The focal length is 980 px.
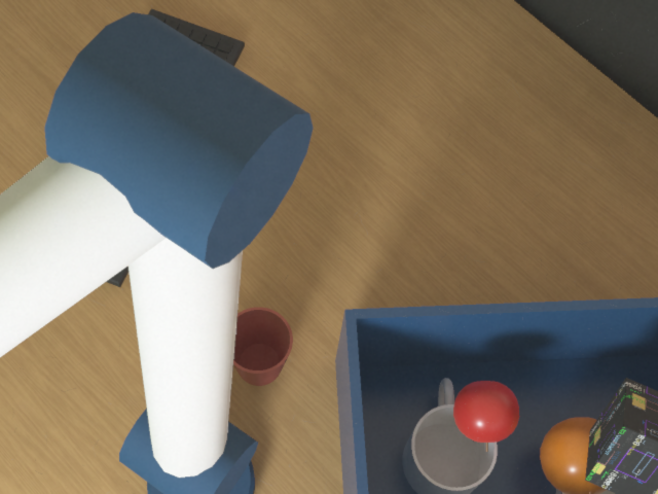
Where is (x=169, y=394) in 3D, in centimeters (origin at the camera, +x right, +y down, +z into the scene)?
(-10.9, 10.0, 66.5)

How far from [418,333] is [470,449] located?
158 millimetres

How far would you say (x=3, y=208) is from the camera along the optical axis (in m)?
0.46

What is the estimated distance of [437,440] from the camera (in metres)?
1.06

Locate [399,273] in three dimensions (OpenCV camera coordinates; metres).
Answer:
(0.083, 0.031, 1.145)

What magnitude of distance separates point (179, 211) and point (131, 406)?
2.263 ft

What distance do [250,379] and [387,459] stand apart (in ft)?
0.56

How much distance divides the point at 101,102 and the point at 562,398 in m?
0.79

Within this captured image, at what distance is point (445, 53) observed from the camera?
1271 mm

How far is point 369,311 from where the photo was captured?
3.096 feet

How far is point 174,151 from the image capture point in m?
0.41

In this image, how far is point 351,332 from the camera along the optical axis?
0.93 m

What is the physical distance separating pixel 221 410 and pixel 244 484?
30.3 cm

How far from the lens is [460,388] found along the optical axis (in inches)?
42.92

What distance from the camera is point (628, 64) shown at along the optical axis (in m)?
1.24

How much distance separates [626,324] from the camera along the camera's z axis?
3.302ft

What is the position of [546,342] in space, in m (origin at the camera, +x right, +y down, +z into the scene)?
(0.233, 0.102, 1.047)
